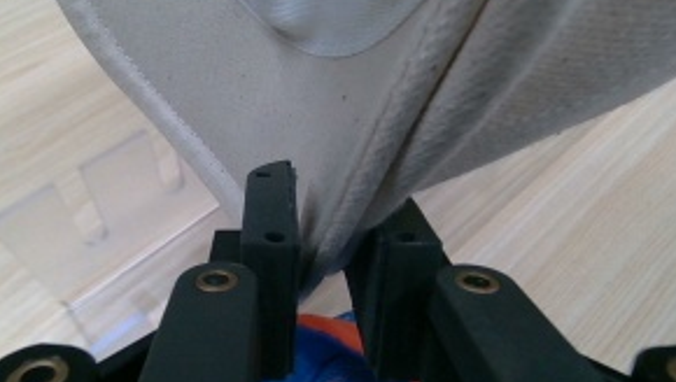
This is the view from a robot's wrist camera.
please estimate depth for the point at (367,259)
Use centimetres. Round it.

9 centimeters.

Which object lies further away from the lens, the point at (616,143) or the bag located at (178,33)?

The point at (616,143).

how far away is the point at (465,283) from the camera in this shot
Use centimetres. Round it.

8 centimeters.

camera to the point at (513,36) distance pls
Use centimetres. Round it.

7 centimeters.

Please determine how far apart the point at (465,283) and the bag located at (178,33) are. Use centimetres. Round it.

11 centimeters.

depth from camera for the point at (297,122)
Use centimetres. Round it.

12 centimeters.

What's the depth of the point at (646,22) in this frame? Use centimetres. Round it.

7 centimeters.

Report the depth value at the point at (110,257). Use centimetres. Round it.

22 centimeters.

